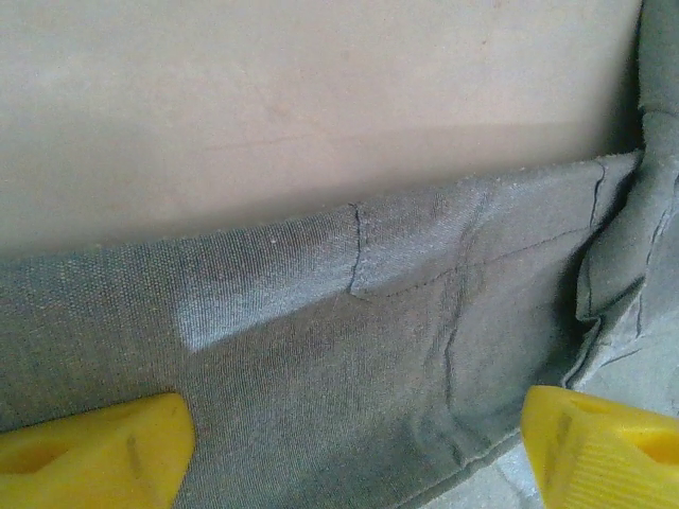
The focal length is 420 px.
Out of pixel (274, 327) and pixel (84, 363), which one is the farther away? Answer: Pixel (274, 327).
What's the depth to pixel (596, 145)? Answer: 6.2 inches.
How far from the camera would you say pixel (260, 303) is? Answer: 3.7 inches.
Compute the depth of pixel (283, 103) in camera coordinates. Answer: 3.5 inches.
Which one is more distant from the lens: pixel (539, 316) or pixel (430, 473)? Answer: Pixel (539, 316).
